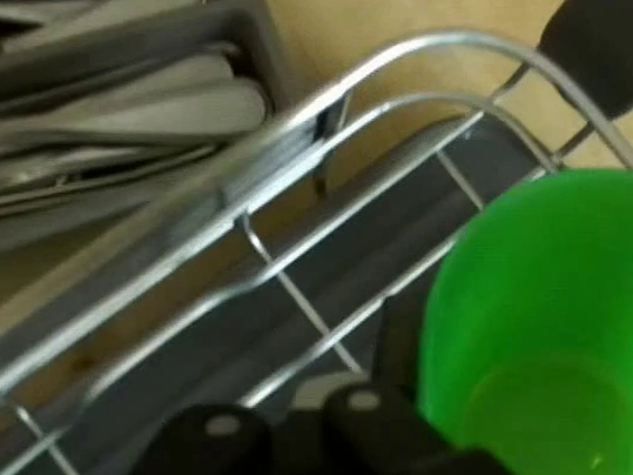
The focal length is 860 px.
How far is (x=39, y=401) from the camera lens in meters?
0.294

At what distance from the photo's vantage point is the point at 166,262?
274 mm

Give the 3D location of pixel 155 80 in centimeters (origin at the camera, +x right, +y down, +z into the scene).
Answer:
(-6.0, -5.9, 33.8)

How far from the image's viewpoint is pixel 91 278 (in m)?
0.229

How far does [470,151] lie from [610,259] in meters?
0.174

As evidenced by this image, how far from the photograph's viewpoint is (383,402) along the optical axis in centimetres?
11.9

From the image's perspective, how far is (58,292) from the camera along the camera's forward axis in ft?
0.738

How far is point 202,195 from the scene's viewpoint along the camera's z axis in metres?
0.239

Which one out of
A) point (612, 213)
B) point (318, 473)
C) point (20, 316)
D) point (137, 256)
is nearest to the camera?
point (318, 473)

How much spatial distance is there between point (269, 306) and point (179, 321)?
31 mm

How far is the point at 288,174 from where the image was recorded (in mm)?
279

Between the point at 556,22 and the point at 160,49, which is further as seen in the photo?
the point at 160,49

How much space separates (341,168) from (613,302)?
0.693ft

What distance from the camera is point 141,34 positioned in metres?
0.331

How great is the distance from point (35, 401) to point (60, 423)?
0.44 inches

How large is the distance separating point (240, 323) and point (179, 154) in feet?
0.237

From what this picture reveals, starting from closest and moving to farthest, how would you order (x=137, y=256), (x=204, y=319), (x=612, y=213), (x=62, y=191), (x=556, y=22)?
1. (x=612, y=213)
2. (x=137, y=256)
3. (x=556, y=22)
4. (x=204, y=319)
5. (x=62, y=191)

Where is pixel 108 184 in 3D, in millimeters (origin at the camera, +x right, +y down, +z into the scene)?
(-75, -20, 332)

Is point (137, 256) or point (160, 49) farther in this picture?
point (160, 49)

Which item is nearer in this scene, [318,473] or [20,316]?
[318,473]

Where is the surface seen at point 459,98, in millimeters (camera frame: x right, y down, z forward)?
(59, -57, 349)

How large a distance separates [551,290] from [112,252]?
0.116m

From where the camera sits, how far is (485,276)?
160 mm
